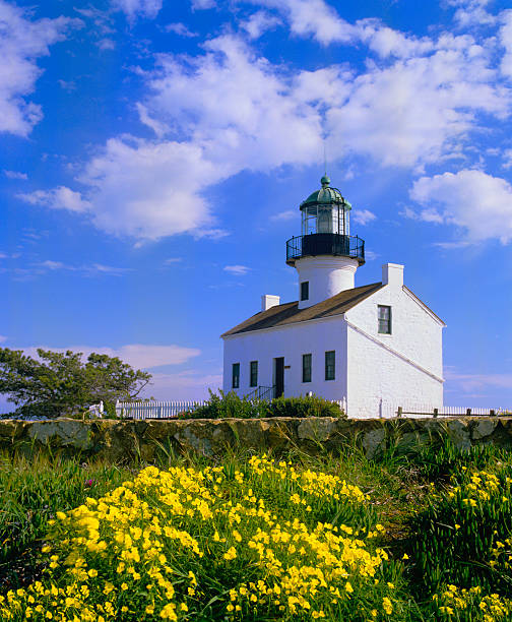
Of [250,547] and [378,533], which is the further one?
[378,533]

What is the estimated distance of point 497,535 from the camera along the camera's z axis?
5367 mm

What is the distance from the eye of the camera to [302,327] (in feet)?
97.0

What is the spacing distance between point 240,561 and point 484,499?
2583 mm

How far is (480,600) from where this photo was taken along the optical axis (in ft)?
15.5

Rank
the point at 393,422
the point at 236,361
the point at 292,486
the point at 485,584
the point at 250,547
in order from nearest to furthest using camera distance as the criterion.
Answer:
the point at 250,547
the point at 485,584
the point at 292,486
the point at 393,422
the point at 236,361

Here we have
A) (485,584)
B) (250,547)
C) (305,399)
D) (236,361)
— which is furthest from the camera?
(236,361)

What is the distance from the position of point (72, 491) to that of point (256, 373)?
27313 millimetres

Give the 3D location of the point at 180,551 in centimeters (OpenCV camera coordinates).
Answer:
(-53, 168, 437)

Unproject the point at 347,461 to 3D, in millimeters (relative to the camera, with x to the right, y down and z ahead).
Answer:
(1105, 1813, 7523)

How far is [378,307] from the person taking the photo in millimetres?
28578

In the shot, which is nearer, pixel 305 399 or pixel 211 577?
pixel 211 577

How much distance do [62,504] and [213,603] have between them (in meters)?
1.91

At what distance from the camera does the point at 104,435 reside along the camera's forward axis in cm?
843

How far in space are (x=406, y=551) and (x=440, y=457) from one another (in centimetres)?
217

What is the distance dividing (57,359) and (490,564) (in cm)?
3395

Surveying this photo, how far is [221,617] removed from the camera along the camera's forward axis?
4.00m

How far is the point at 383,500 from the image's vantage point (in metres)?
6.51

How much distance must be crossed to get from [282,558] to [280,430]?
3.96 meters

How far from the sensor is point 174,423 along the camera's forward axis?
8.31 m

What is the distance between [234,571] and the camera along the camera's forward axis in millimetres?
4195

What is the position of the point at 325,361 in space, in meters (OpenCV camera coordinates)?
(3.12, 2.25, 28.05)

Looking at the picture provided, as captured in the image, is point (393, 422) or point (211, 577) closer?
point (211, 577)
